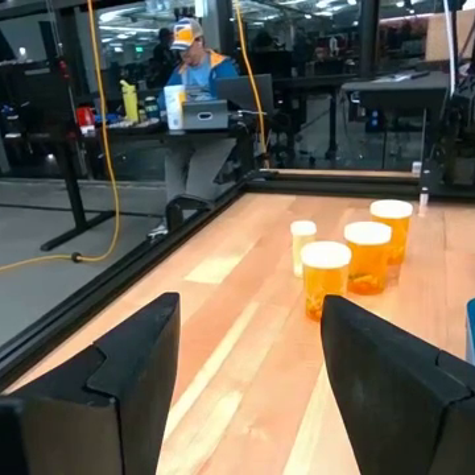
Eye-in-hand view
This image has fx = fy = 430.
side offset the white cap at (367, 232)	Right 14 centimeters.
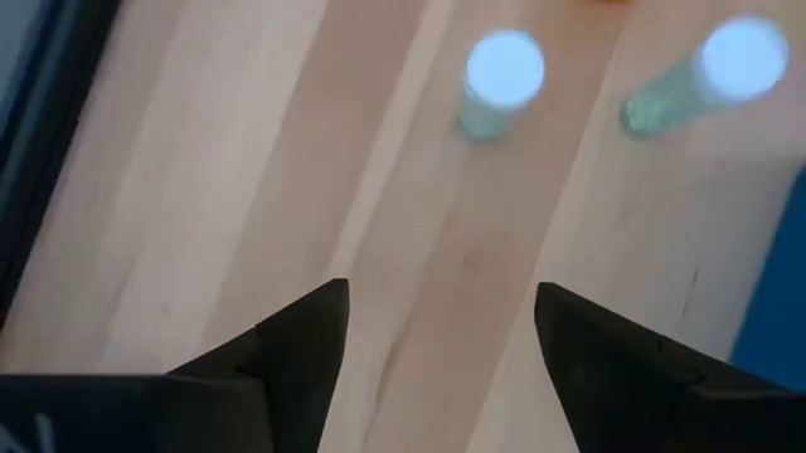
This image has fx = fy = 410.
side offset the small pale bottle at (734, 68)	Right 10 centimeters.
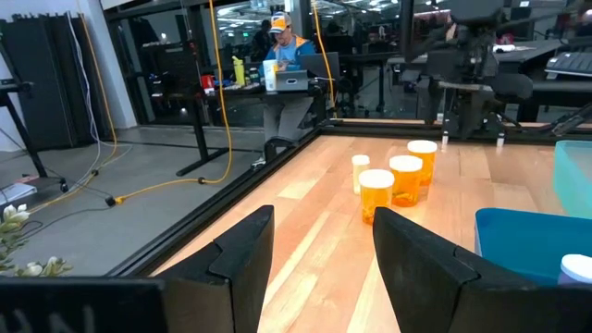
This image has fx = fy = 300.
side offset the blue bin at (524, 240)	Right 21 centimeters.
